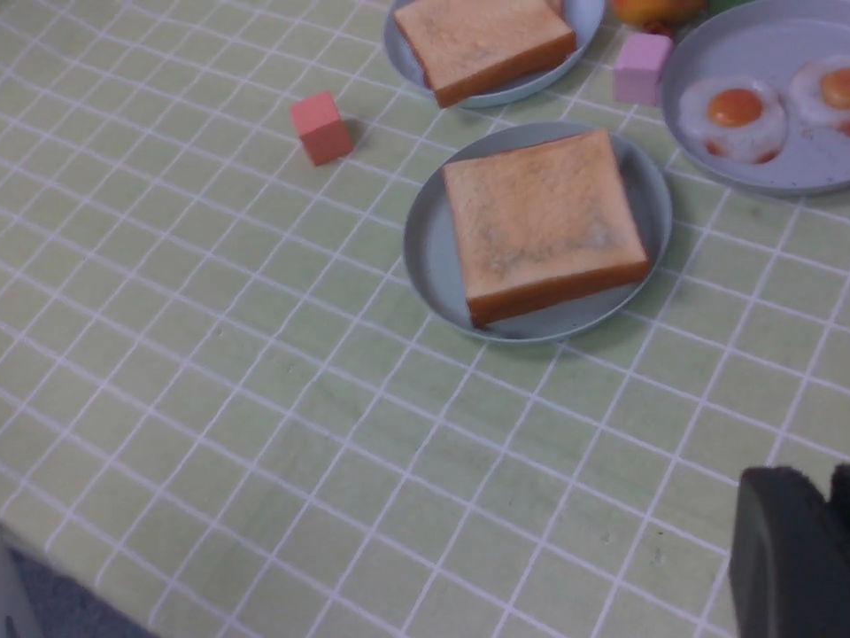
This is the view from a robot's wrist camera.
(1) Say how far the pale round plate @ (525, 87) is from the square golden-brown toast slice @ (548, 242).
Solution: I get 17.6cm.
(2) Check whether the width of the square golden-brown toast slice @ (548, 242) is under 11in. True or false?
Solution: True
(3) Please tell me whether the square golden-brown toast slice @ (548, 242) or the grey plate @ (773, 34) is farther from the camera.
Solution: I'd go with the grey plate.
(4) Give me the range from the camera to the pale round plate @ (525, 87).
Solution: The camera is 63.1cm from the pale round plate @ (525, 87).
